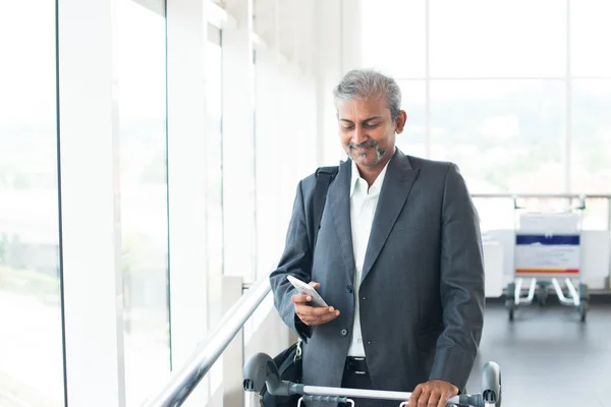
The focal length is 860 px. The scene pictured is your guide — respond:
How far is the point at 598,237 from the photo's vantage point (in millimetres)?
9312

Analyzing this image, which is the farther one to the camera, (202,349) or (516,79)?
(516,79)

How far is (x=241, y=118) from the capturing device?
5469 mm

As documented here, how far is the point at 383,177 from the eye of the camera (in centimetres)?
236

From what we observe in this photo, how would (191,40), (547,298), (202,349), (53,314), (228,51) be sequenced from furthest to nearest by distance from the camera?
(547,298)
(228,51)
(191,40)
(53,314)
(202,349)

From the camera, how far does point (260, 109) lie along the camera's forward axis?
7.11m

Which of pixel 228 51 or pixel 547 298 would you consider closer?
pixel 228 51

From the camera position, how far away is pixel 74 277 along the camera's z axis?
290 cm

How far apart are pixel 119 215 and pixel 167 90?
1.48 metres

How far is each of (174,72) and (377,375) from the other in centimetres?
239

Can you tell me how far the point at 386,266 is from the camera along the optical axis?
228 cm

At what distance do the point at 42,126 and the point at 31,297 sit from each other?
1.86 feet

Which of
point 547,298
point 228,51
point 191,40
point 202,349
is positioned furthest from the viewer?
point 547,298

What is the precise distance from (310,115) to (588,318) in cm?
357

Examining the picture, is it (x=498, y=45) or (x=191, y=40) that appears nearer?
(x=191, y=40)

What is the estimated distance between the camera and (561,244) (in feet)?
29.7

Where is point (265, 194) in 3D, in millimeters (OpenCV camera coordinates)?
(-330, -71, 7070)

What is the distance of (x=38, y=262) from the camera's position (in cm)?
289

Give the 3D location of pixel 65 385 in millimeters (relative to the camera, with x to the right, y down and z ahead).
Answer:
(-845, 641, 3039)

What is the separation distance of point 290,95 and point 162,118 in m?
3.89

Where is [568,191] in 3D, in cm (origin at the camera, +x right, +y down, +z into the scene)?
(330, -15, 1082)

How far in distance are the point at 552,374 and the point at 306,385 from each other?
493cm

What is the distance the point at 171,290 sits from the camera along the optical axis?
4.45 m
